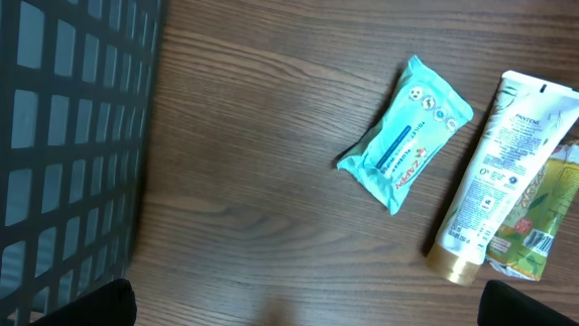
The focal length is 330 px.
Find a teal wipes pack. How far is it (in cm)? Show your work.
Pixel: (429, 111)
Endpoints: (363, 185), (446, 82)
Apparent span = sqrt((446 - 363)**2 + (185 - 82)**2) = 132 px
Physical span ~ 12.4 cm
Depth = focal length * physical span / apparent span = 330 * 12.4 / 132 = 31.0 cm
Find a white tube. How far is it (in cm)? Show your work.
Pixel: (539, 106)
Endpoints: (429, 265), (550, 82)
Apparent span = sqrt((550 - 429)**2 + (265 - 82)**2) = 219 px
Physical span ~ 21.0 cm
Depth = focal length * physical span / apparent span = 330 * 21.0 / 219 = 31.6 cm
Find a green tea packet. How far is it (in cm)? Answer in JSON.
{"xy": [518, 248], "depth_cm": 30.2}
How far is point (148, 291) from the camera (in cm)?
36.4
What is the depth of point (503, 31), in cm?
32.2
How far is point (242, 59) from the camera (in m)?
0.326
